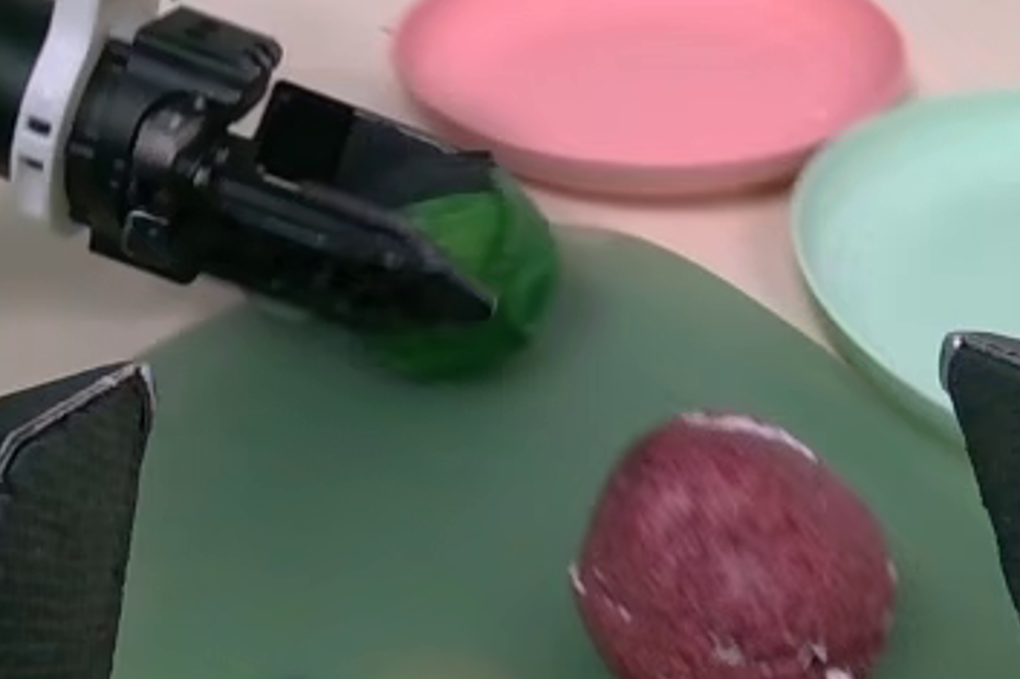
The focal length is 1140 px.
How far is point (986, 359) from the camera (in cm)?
9.2
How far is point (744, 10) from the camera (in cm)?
48.4
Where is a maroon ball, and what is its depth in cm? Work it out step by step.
Pixel: (735, 579)
Opposite edges: (597, 509), (878, 650)
Size in pixels = sqrt((878 - 597)**2 + (650 - 509)**2) = 314 px
Actual size ~ 5.8 cm
Distance = focal length * actual size / size in pixels = 1140 * 5.8 / 314 = 21.1 cm
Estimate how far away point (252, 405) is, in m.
0.310
